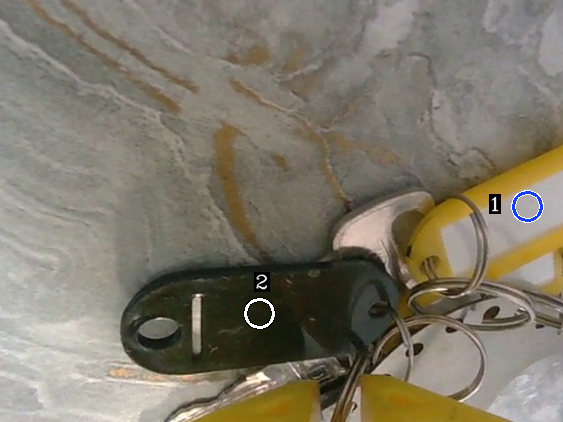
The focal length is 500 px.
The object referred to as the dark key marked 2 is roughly 49 mm long.
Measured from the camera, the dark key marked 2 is 87 mm away.
